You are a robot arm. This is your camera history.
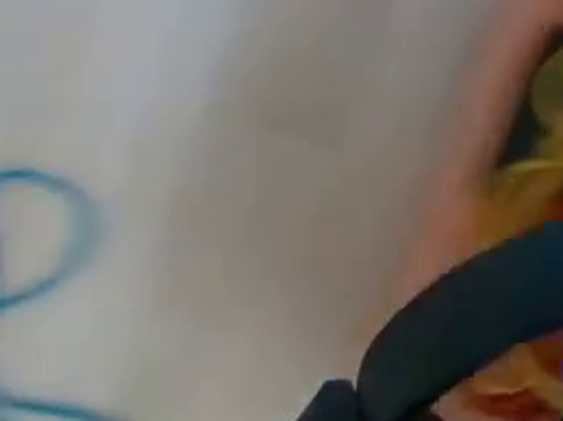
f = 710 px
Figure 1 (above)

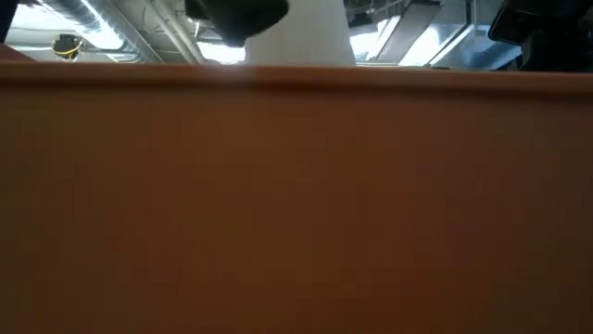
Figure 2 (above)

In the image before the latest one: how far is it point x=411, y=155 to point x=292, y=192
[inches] approximately 1.7 in
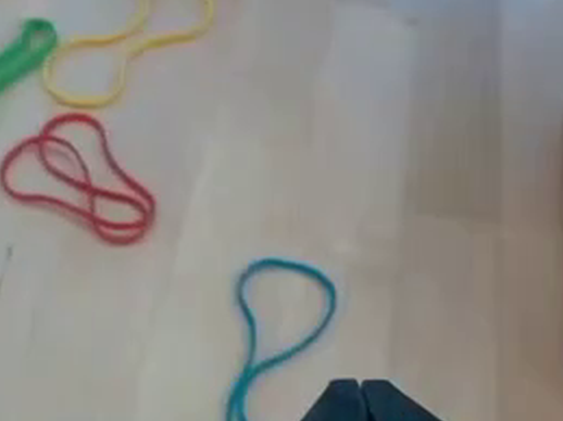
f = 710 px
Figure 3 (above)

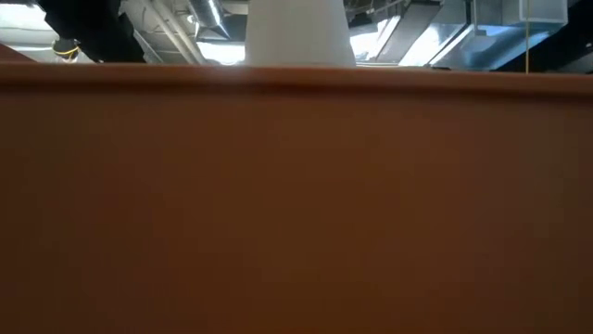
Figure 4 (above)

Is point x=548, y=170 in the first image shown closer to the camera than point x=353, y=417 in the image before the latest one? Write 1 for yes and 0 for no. 0
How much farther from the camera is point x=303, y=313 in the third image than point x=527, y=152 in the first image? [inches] 2.4 in
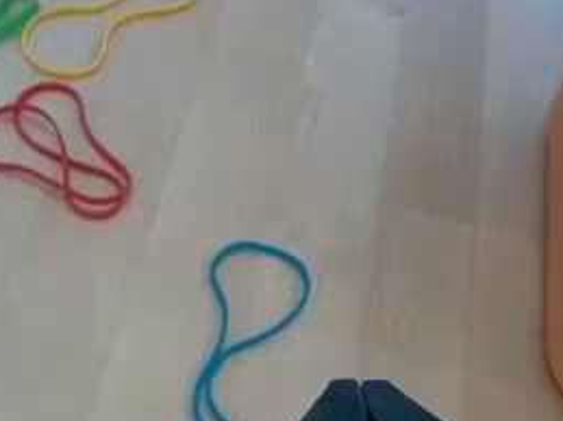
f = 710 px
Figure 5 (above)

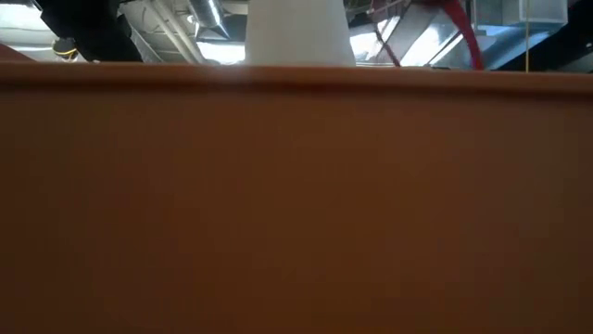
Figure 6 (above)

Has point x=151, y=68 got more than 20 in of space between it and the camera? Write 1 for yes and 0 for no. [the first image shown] 0
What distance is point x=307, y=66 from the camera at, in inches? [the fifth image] approximately 14.2 in
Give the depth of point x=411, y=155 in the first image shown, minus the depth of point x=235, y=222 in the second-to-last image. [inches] -2.4 in
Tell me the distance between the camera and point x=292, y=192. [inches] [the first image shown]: approximately 9.5 in
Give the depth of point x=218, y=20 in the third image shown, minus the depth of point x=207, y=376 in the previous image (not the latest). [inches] 4.6 in
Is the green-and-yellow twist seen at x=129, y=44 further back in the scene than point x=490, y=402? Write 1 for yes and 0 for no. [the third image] 1
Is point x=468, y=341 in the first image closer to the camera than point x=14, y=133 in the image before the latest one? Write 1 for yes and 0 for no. 1
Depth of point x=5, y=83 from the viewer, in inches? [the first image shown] approximately 9.3 in
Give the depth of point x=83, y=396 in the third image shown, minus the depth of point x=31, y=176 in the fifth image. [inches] -1.6 in
